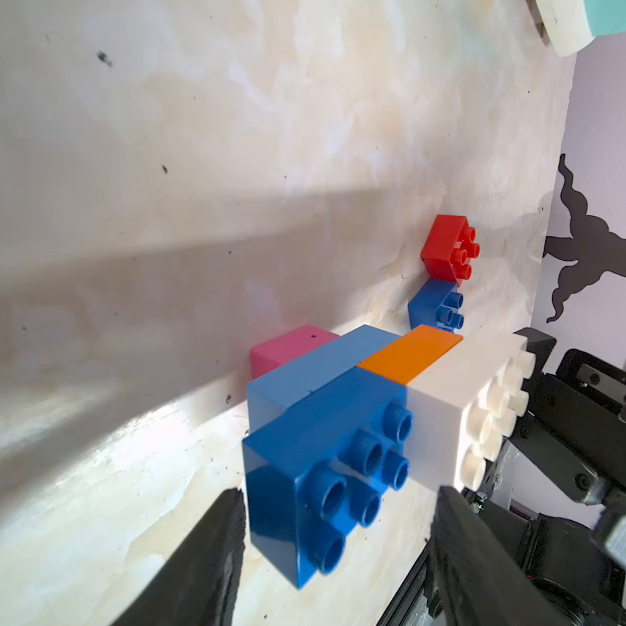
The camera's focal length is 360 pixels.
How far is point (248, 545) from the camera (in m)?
0.153
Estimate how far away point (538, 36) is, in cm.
31.8
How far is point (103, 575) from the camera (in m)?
0.106
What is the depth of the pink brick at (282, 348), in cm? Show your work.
Actual size ≈ 3.2 cm
Edge pixels: (251, 364), (322, 329)
Size in the image = √((322 - 251)² + (364 - 329)²) = 79 px
Depth = focal length × actual size / size in the image = 360 × 3.2 / 79 = 14.6 cm
